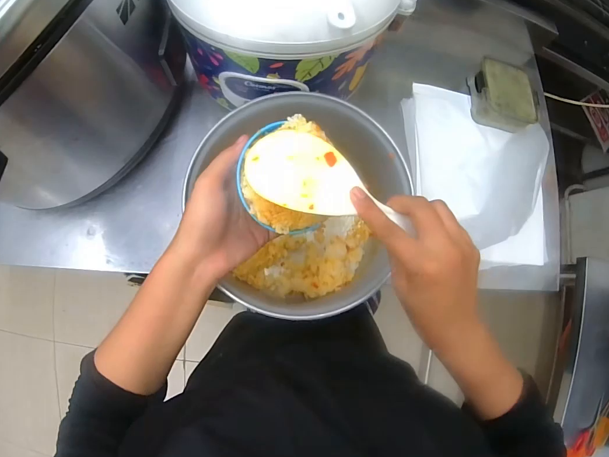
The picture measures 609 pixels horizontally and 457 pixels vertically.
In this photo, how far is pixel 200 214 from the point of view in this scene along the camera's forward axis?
0.863 ft

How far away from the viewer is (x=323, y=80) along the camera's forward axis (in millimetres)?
371

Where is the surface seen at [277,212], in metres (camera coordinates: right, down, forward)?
(-0.020, -0.012, 0.273)

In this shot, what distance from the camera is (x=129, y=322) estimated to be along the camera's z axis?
26.5cm

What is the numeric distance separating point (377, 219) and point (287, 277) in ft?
0.747

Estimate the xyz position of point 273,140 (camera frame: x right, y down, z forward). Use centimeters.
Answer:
(-2.3, -6.7, 26.7)

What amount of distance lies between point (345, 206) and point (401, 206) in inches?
1.77

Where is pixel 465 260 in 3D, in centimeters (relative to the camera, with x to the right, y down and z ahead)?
(11.9, 2.1, 24.5)

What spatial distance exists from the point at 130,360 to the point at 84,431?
3.06 inches

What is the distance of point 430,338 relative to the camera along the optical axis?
0.258 m

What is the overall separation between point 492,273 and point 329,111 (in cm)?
36.4

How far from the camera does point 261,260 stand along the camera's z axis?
0.450 m

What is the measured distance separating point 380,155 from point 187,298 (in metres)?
0.248

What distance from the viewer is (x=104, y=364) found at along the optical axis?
260 mm

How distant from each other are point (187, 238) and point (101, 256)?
0.265m

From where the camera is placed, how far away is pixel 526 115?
475 millimetres

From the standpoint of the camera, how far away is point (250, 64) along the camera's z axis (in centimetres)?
32.2

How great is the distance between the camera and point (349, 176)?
274 mm
